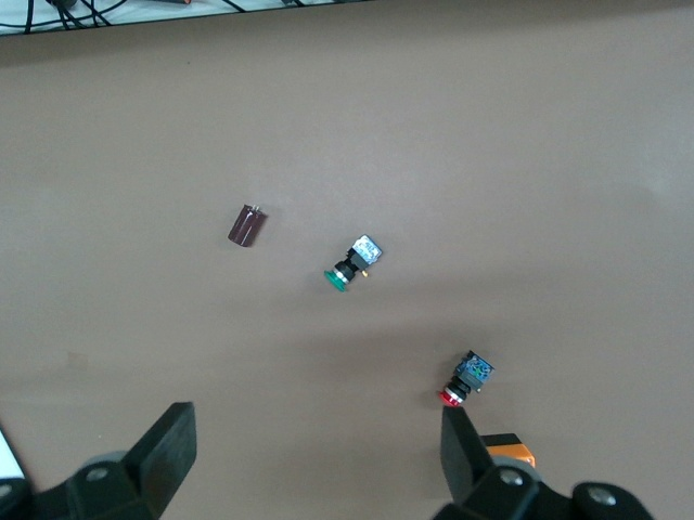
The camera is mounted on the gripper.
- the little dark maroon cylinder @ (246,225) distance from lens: 55.6 centimeters
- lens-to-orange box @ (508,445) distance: 56.3 centimeters
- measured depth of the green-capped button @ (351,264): 55.8 centimeters
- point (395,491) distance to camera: 60.4 centimeters
